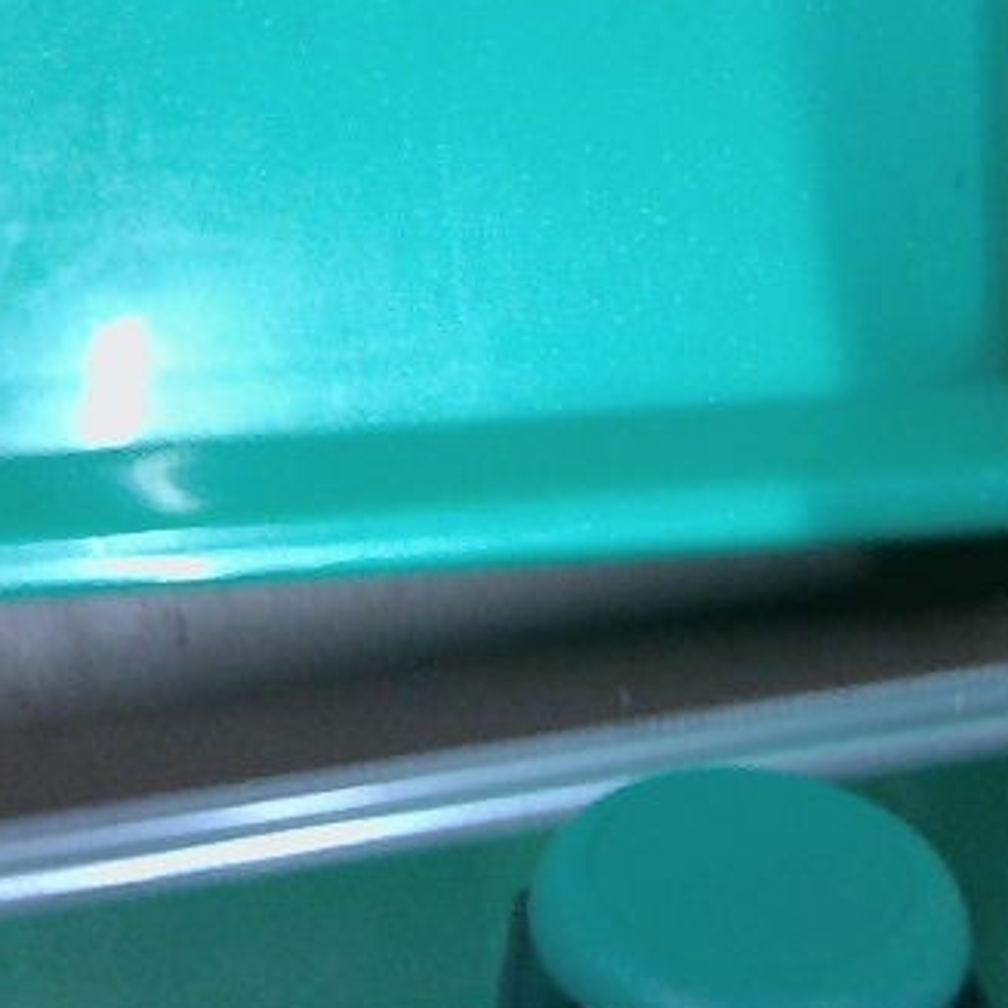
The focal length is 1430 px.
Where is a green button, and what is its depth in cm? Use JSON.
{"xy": [750, 920], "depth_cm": 12.7}
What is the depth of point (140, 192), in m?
0.26
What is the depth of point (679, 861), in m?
0.14
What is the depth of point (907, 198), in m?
0.26
